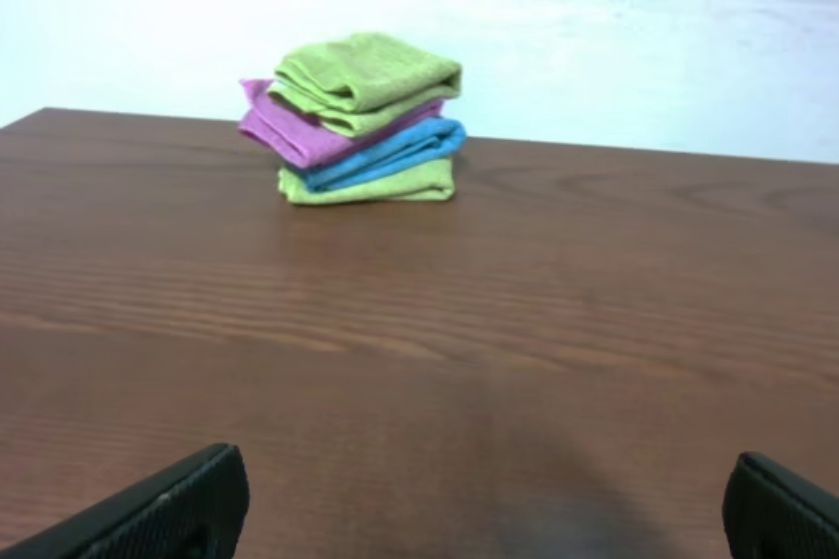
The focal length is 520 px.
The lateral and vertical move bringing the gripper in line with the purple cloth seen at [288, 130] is 15.8 cm to the left and 0.3 cm up.
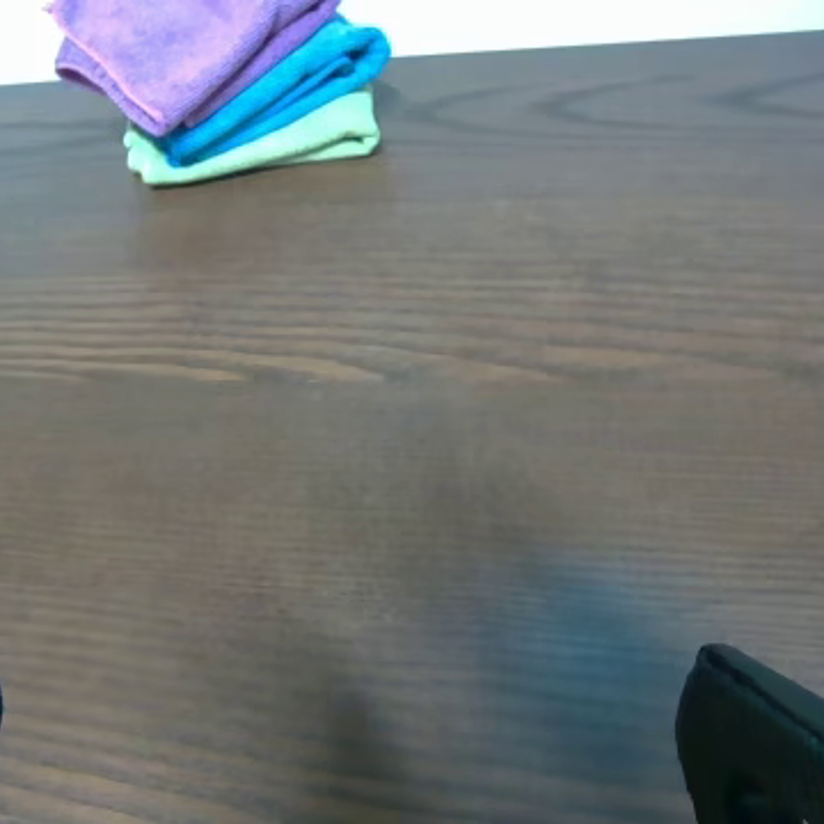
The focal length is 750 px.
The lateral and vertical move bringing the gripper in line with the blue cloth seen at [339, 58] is 0.4 cm to the right and 6.8 cm up.
